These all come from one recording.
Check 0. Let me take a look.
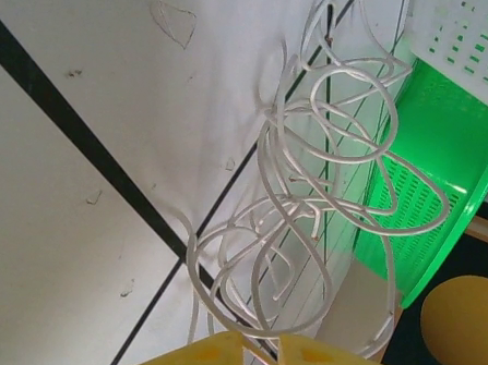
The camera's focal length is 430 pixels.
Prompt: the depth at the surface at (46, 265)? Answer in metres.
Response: 0.081 metres

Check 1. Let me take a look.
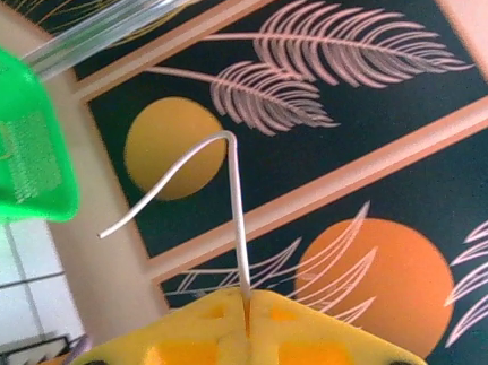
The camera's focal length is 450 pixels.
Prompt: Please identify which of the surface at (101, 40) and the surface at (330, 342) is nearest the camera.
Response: the surface at (330, 342)

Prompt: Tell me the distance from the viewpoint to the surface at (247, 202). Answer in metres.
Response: 0.736 metres

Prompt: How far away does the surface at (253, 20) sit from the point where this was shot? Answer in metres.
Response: 0.754 metres

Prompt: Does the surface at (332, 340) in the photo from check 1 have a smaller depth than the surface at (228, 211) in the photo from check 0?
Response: yes

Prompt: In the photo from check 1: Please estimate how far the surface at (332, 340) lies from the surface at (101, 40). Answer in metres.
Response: 0.816 metres

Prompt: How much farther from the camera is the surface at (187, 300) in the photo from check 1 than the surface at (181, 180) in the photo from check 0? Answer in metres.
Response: 0.628 metres

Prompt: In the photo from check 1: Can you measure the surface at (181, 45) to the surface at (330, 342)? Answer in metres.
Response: 0.764 metres

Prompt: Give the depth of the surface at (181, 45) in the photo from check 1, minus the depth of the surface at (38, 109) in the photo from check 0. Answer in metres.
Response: 0.711 metres

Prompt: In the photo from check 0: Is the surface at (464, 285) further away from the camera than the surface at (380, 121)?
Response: yes

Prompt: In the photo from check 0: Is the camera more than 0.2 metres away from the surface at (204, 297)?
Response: no

